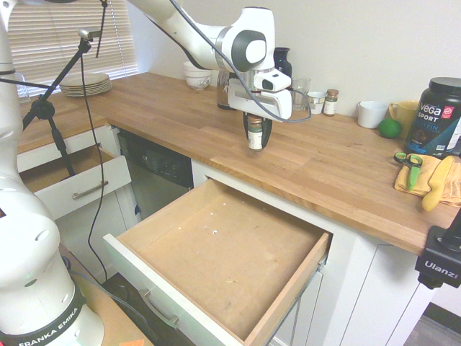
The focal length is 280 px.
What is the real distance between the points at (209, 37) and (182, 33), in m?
0.057
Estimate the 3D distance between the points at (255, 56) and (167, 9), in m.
0.224
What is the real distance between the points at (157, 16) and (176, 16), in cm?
11.2
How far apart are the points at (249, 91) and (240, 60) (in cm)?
13.8
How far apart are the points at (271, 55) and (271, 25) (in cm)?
6.4
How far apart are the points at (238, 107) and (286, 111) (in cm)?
15.8
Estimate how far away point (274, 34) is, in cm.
65.3
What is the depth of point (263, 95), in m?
0.709
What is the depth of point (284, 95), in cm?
67.8
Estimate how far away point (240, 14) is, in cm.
61.6
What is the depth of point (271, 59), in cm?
68.0
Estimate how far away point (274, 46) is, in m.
0.666
